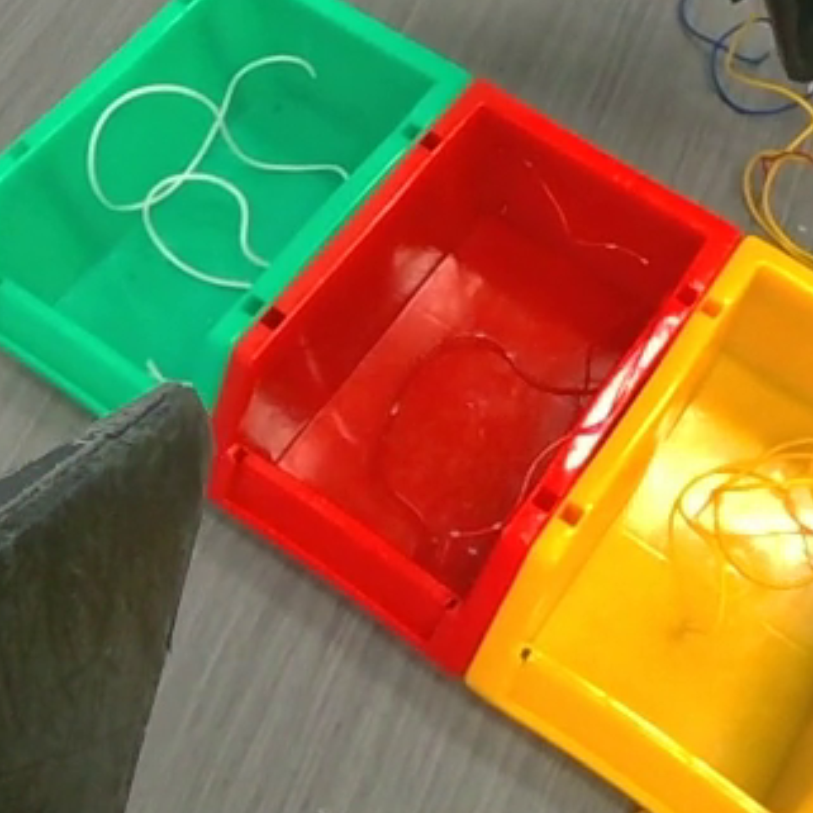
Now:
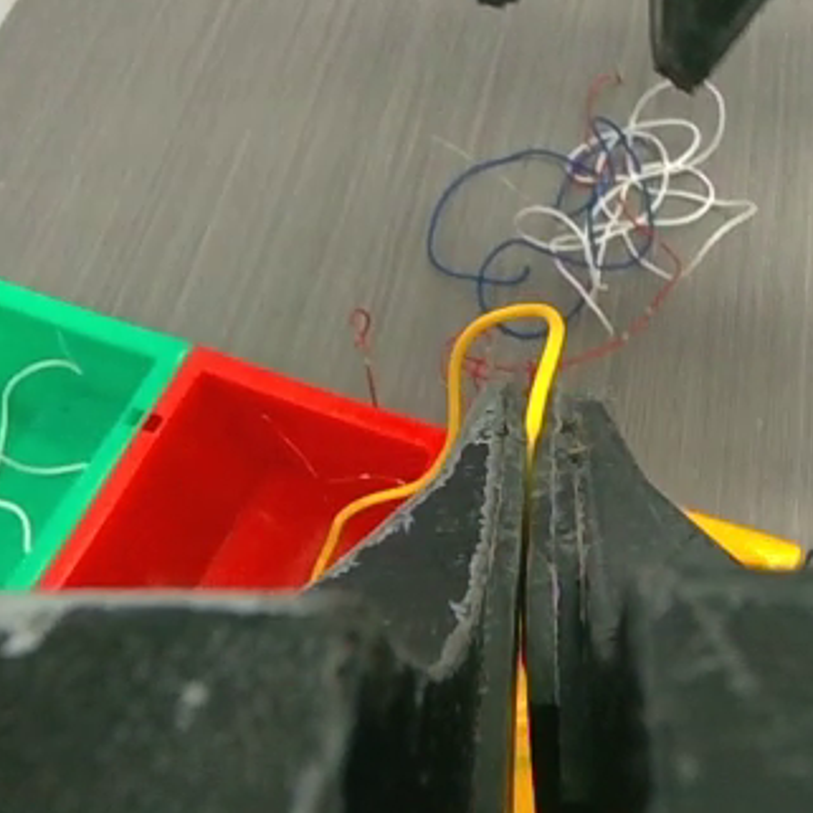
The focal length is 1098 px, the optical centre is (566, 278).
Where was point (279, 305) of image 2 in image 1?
[503, 62]
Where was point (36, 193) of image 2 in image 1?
out of view
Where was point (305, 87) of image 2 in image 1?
out of view
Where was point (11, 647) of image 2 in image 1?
on the gripper
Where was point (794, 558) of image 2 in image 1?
out of view
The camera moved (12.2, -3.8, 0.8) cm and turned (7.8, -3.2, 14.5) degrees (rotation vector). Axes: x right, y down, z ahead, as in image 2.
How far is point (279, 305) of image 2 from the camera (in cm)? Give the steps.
Match in image 1: (503, 62)
Lens distortion: small
Without the rotation = (503, 62) rotated by (-7.8, 3.2, -14.5) degrees = (532, 227)
Parallax in x = 532 - 279 = 253 px
Pixels from centre = 532 - 566 = -34 px
Depth = (focal length × move right - pixels from centre × move ahead) / parallax = (1098 × 12.2 - (-34) × 0.8) / 253 = (13395.6 - (-27.2)) / 253 = 13422.8 / 253 = 53.1 cm
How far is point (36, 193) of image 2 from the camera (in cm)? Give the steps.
Match in image 1: out of view, so can't triangulate
Depth ≈ 59.5 cm
